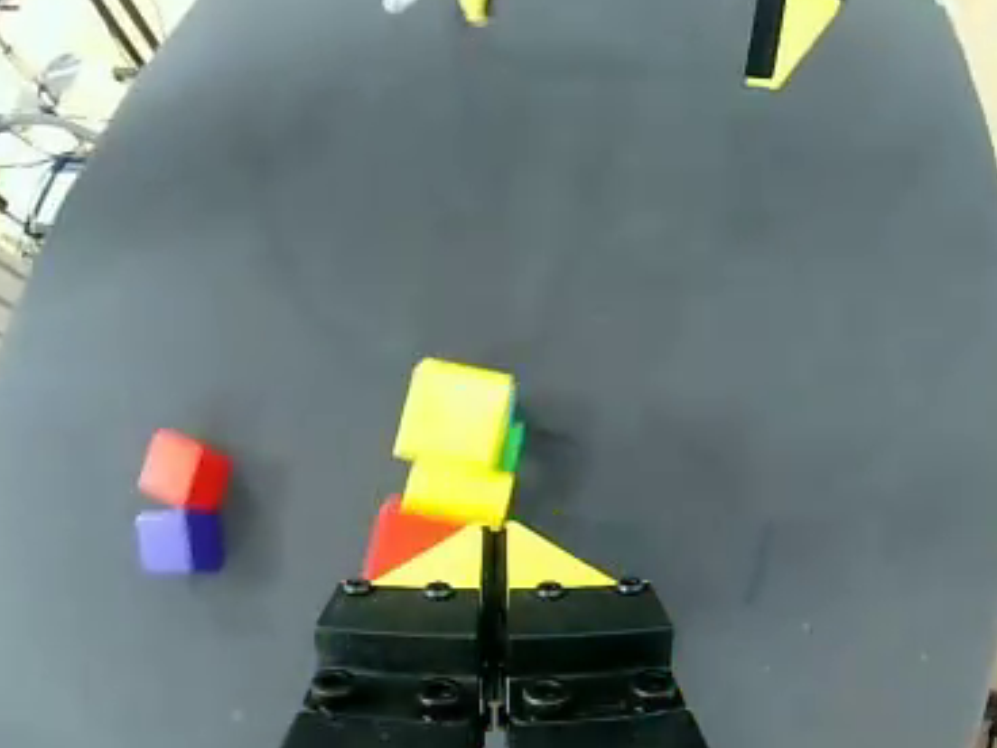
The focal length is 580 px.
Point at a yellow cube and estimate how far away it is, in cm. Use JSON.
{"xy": [459, 402], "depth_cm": 17.9}
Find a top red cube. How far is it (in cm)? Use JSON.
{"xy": [182, 475], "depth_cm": 22.8}
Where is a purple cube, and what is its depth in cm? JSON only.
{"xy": [177, 537], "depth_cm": 21.7}
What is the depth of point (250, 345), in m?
0.282
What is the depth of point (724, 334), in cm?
27.6
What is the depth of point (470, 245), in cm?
29.8
